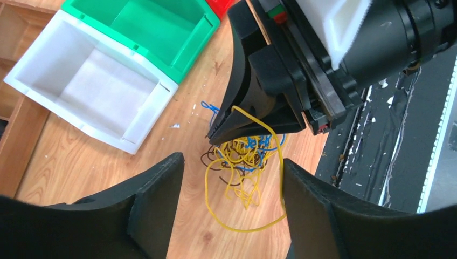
Locate the green bin located at (165, 28) first; is the white bin located at (78, 72) on its left or right side in the image?
=> Left.
For the green bin located at (165, 28) to reach the white bin located at (78, 72), which vertical direction in the image does it need to move?
=> Down.
